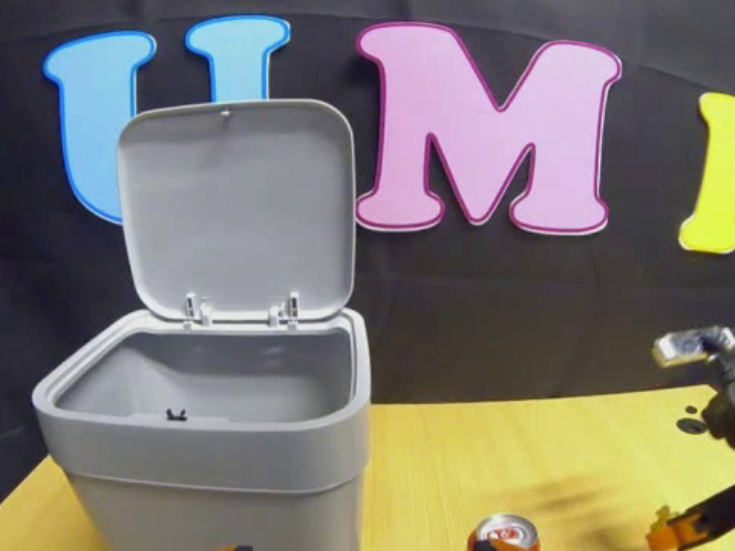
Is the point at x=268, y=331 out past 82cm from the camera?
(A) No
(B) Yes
A
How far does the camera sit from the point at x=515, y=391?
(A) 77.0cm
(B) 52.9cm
A
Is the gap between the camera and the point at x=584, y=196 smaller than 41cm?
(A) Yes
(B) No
B
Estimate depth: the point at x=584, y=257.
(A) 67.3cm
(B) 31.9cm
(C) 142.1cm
A
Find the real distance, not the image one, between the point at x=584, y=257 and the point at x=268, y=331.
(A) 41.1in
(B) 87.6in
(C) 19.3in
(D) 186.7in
C
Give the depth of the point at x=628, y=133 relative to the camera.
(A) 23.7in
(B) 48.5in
A
